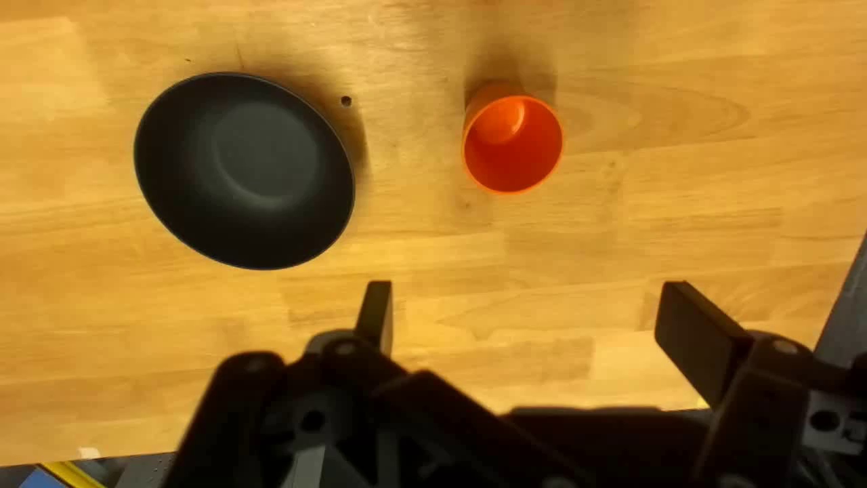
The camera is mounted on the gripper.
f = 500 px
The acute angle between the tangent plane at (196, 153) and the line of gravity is 40°.
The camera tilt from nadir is 32°.
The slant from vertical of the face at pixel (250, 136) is 89°.
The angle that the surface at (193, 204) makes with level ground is 67°.
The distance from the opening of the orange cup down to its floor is 7.8 cm.
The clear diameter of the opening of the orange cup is 7.1 cm.
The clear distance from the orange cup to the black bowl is 9.4 cm.
